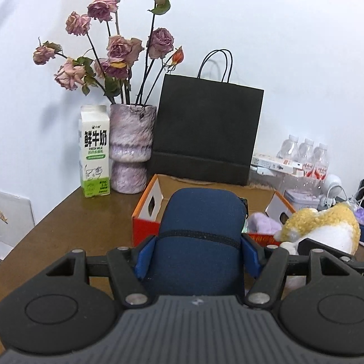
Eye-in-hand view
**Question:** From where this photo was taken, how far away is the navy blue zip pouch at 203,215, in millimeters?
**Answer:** 148 millimeters

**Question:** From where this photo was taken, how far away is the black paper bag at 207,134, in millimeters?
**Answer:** 506 millimeters

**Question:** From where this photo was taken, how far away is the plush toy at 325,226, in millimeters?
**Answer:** 175 millimeters

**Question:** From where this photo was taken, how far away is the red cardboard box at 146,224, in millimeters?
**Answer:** 316 millimeters

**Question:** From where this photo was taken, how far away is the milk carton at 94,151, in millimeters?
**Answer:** 467 millimeters

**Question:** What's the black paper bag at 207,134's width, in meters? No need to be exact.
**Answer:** 0.25 meters

